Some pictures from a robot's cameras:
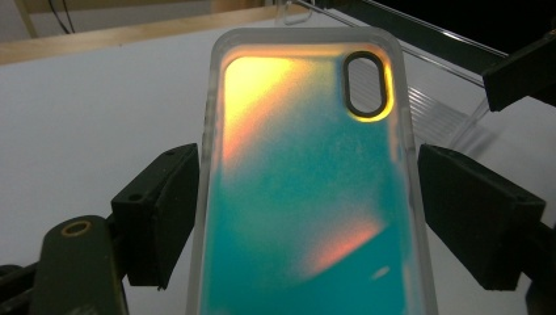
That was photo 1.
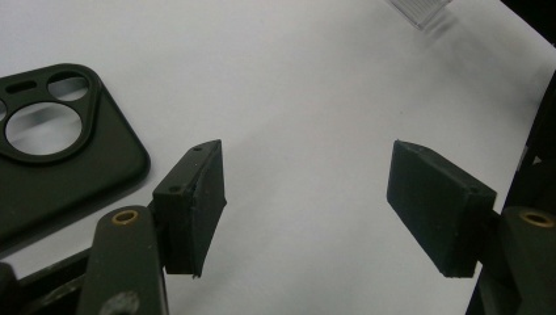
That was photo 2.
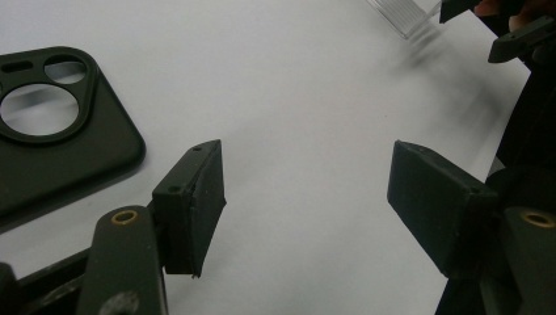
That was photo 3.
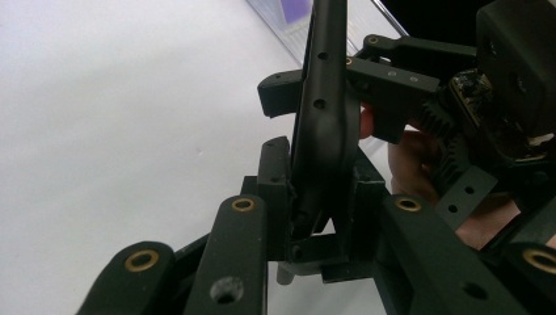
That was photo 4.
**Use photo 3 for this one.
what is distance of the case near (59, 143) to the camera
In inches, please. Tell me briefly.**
5.1 in or so.

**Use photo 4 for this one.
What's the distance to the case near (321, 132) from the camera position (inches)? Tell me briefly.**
3.1 in or so.

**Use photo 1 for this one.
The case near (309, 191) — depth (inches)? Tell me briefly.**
Estimated at 3.4 in.

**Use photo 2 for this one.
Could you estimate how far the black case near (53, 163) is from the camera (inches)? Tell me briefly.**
That's 5.0 in.

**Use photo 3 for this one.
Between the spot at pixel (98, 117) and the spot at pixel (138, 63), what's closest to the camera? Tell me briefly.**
Should be the spot at pixel (98, 117).

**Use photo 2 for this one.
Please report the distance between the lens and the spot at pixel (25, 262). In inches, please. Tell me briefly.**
Approximately 4.7 in.

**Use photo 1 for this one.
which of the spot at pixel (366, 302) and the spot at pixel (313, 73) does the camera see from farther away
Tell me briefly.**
Farther: the spot at pixel (313, 73)

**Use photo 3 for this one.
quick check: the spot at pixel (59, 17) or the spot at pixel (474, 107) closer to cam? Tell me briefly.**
Looks like the spot at pixel (59, 17).

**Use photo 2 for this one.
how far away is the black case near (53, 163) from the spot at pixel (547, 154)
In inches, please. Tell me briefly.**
Looks like 16.2 in.

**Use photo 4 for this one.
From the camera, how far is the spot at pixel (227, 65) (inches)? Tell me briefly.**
That's 11.9 in.

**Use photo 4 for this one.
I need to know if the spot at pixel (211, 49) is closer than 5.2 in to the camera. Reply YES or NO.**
NO

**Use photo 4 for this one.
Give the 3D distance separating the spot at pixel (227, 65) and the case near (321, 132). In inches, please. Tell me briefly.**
Approximately 9.9 in.

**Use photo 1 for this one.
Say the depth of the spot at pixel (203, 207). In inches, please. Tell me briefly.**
The camera is 3.3 in from the spot at pixel (203, 207).

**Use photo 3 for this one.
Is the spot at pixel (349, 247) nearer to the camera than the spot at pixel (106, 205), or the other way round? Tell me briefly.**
I'd say the spot at pixel (106, 205).

